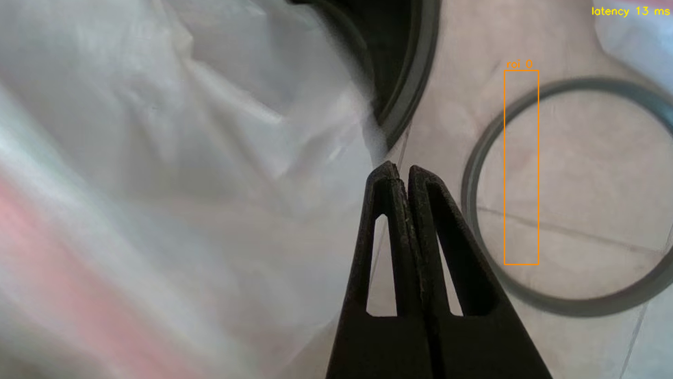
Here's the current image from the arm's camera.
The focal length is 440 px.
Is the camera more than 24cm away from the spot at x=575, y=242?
Yep
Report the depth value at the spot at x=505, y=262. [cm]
47.8cm
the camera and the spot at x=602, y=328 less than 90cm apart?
Yep
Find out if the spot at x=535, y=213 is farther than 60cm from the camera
Nope
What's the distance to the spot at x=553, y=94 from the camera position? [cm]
44.4cm
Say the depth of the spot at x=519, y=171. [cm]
46.1cm
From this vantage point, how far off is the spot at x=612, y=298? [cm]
45.9cm
